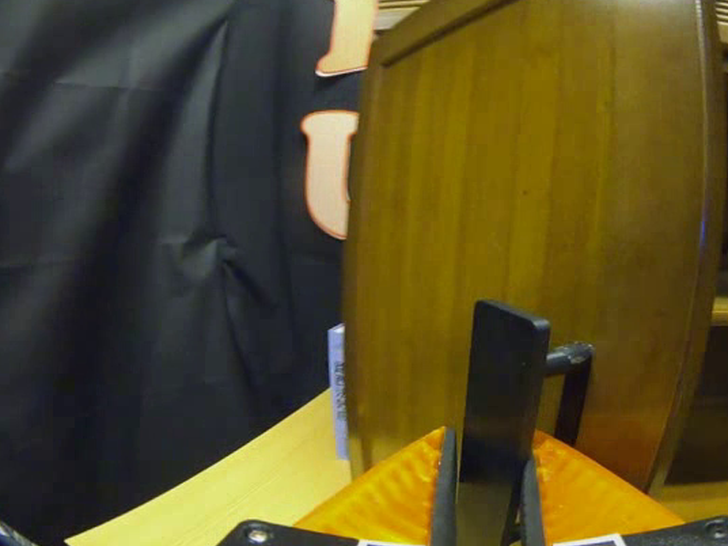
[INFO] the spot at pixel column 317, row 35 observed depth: 94.1cm
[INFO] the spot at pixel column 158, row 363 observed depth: 94.3cm
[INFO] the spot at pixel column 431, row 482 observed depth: 11.9cm
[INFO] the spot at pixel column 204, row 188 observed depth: 103.5cm
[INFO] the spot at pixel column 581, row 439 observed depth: 14.8cm
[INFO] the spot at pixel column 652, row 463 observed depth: 11.8cm
